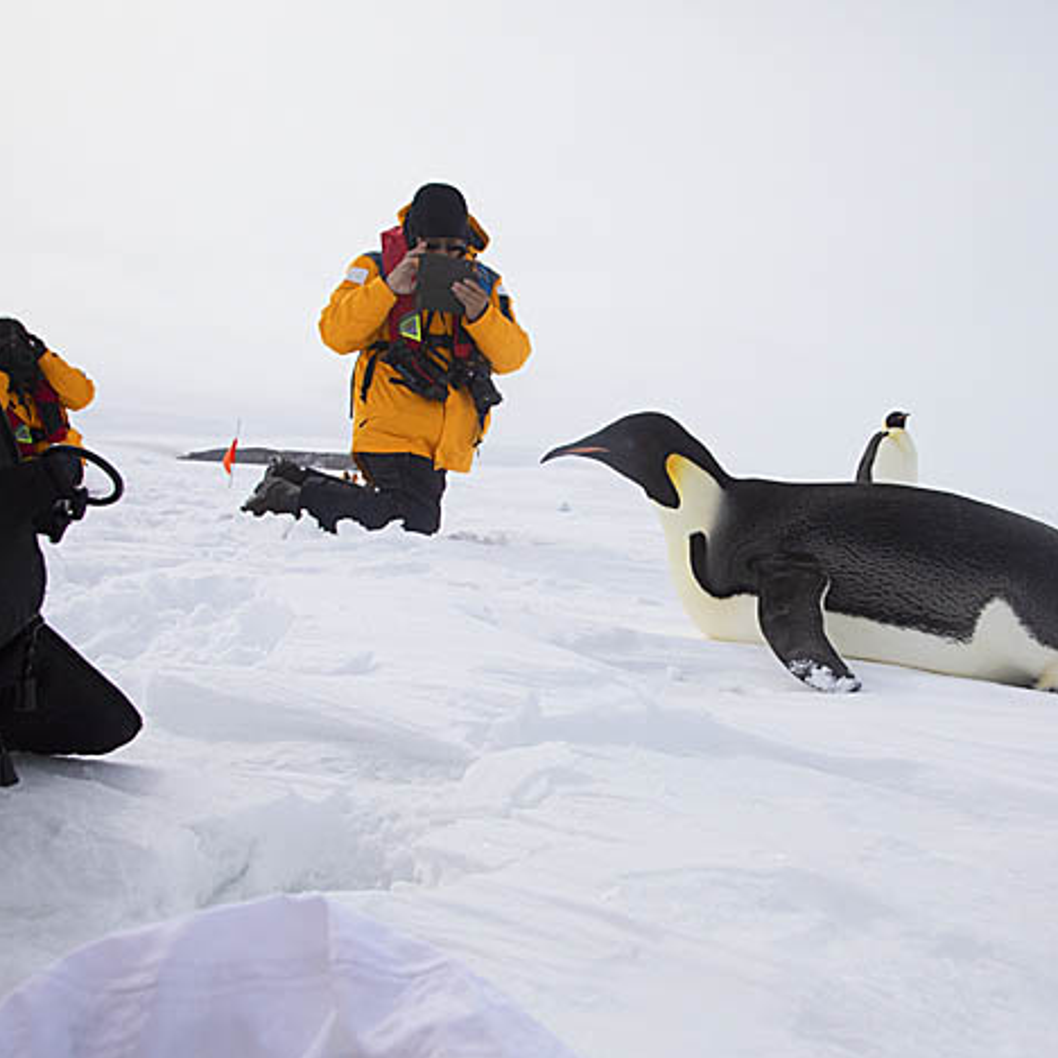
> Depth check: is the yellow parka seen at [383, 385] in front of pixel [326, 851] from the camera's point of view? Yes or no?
No.
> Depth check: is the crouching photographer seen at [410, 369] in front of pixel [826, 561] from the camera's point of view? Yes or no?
No.
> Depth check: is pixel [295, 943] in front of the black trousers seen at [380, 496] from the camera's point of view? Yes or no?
Yes.
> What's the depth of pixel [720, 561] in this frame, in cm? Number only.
268.4
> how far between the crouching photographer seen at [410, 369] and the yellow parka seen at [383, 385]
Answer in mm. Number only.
134
